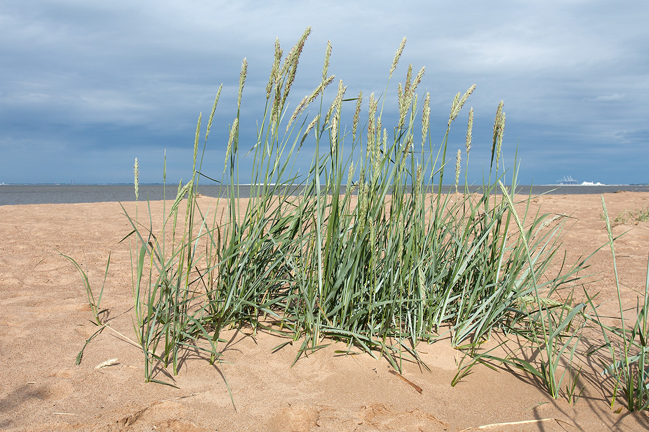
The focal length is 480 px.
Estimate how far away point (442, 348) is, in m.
1.442
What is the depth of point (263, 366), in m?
1.350
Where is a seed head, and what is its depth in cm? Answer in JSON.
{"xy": [275, 69], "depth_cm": 132.8}
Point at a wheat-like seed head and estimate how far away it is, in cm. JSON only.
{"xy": [294, 62], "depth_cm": 132.4}
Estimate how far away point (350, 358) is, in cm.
138.9
